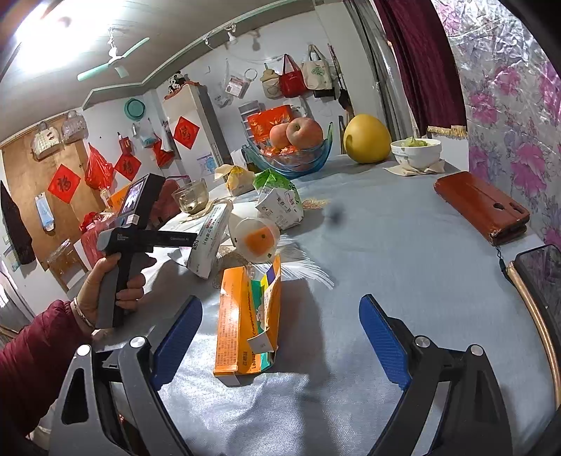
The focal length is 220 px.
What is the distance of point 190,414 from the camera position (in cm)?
10.1

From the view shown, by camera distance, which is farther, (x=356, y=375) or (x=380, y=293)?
(x=380, y=293)

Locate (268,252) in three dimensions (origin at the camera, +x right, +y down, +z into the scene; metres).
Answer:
(-0.016, 0.016, 0.248)

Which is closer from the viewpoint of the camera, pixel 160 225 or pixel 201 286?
pixel 201 286

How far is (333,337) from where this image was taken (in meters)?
0.134

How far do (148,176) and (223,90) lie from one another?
262.0 centimetres

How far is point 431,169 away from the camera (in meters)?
0.322

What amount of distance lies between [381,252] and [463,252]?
86 millimetres

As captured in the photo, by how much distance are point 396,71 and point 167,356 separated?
1.615 meters

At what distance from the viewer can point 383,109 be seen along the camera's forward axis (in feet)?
5.557

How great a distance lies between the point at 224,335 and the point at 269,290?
0.157 ft

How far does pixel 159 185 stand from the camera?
9.73 inches

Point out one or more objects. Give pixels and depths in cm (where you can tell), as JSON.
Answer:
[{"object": "red case", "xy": [480, 207]}, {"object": "orange box", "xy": [245, 319], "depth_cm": 15.2}]

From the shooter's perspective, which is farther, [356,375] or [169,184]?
[169,184]

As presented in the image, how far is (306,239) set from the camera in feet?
0.851

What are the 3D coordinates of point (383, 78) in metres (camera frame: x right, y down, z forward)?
(0.993, -1.588, 1.513)

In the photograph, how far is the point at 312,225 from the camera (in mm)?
285

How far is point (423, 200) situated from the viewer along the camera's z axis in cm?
25.0
